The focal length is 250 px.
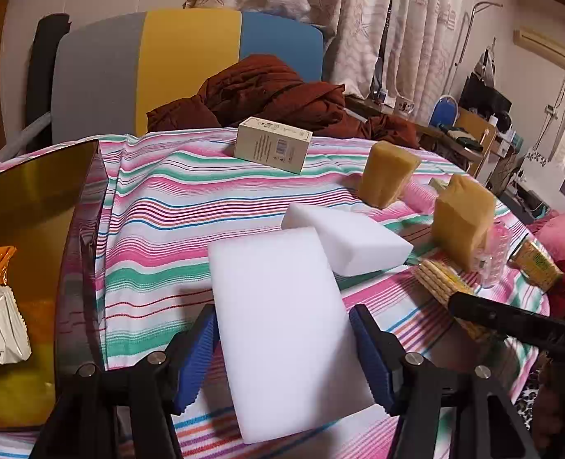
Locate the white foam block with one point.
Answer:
(282, 315)

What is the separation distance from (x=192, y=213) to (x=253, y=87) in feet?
1.184

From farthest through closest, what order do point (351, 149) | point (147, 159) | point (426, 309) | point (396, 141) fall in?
1. point (396, 141)
2. point (351, 149)
3. point (147, 159)
4. point (426, 309)

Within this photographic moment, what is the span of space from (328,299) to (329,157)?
33.6 cm

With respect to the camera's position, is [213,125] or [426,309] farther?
[213,125]

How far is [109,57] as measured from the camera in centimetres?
57.5

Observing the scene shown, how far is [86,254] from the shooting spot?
0.411 feet

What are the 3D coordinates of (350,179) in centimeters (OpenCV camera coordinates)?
(9.6, -7.1, 34.4)

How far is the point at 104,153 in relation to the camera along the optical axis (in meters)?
0.289

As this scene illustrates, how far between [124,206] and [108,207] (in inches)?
0.87

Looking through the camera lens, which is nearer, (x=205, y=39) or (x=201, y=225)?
(x=201, y=225)

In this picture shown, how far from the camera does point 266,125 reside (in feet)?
1.049

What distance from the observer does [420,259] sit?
0.756 ft

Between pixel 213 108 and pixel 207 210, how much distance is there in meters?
0.344

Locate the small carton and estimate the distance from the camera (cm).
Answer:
[271,149], 31.7 cm

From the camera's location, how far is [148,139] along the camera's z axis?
0.344 meters

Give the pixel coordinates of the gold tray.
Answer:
(31,200)

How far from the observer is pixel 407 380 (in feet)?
0.207

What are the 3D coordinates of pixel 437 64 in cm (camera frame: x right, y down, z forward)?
(98.0, -106.5, 112.7)

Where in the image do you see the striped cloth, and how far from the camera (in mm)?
[158, 216], 195 mm

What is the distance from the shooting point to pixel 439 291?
169 millimetres
